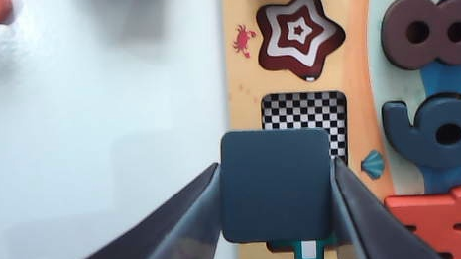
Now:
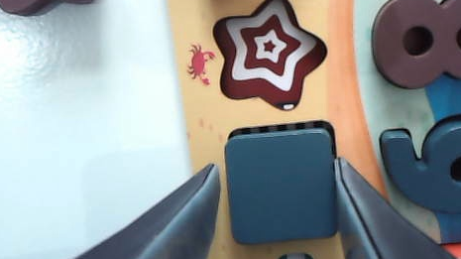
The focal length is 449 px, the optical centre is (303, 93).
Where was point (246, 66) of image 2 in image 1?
[279, 45]
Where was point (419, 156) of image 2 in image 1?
[412, 123]
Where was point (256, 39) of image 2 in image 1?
[288, 23]
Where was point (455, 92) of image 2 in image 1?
[443, 75]
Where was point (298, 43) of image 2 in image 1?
[322, 28]
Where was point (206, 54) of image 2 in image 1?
[249, 32]
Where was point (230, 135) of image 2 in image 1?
[263, 99]
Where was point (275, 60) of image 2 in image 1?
[302, 41]
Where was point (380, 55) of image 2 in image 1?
[387, 41]
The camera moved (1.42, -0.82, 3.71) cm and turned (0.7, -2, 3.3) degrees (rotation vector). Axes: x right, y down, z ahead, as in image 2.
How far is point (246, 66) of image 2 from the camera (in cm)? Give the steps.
Same point in image 1: (279, 45)
Lens distortion: small
Corrected for the turn = (279, 45) rotated by (-0.7, 2, -3.3) degrees = (292, 52)
Disparity in x = 292 - 246 = 46 px
Pixels from centre = 292 - 303 = -11 px
Depth = (focal length * move right - pixels from centre * move ahead) / disparity = (449 * 1.42 - (-11) * 3.71) / 46 = (637.58 - (-40.81)) / 46 = 678.39 / 46 = 14.7 cm
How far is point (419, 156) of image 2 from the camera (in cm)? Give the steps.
Same point in image 1: (412, 123)
Lens distortion: small
Corrected for the turn = (412, 123) rotated by (-0.7, 2, -3.3) degrees = (431, 122)
Disparity in y = 122 - 156 = -34 px
Pixels from centre = 122 - 93 = 29 px
Depth = (focal length * move down - pixels from centre * move ahead) / disparity = (449 * (-0.82) - 29 * 3.71) / (-34) = (-368.18 - 107.59) / (-34) = -475.77 / (-34) = 14.0 cm
